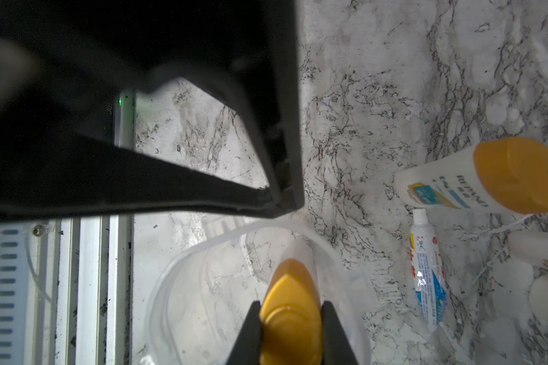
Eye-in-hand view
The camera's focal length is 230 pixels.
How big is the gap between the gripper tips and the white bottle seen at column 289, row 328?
1.8 cm
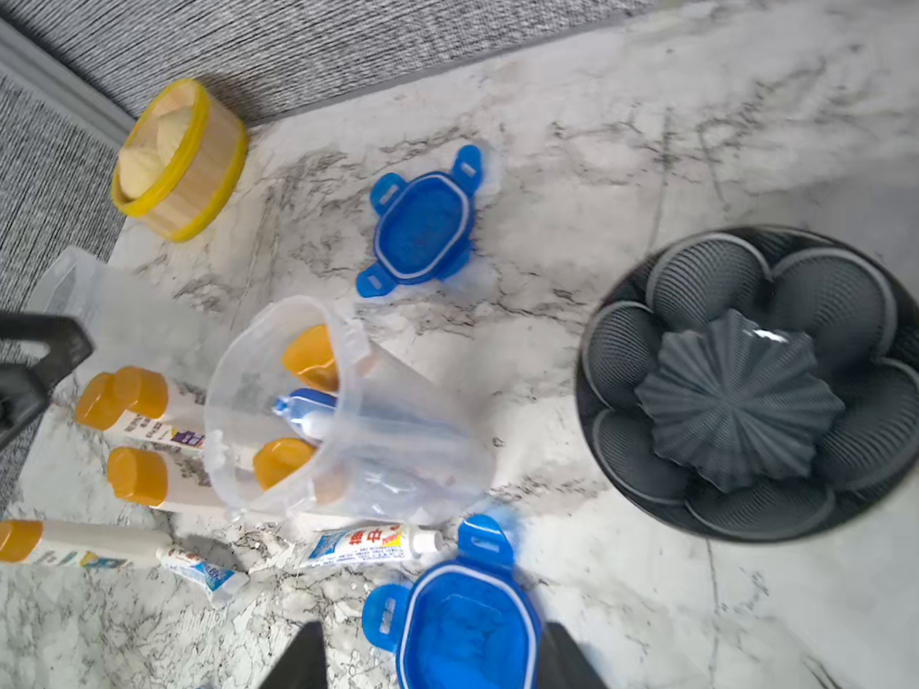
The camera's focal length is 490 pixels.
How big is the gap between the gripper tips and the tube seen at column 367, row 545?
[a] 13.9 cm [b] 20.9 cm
b
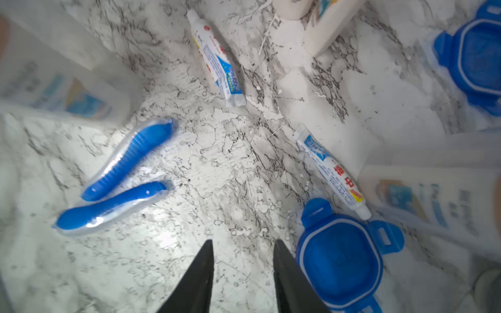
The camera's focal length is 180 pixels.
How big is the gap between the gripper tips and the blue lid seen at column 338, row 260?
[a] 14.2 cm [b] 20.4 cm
a
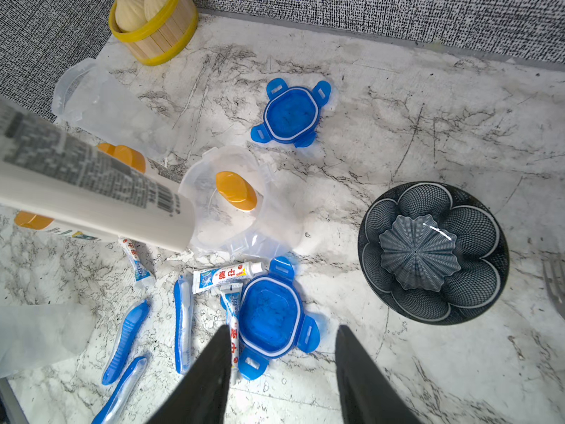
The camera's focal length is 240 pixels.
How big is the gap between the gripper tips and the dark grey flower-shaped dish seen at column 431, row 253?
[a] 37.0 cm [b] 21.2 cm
b
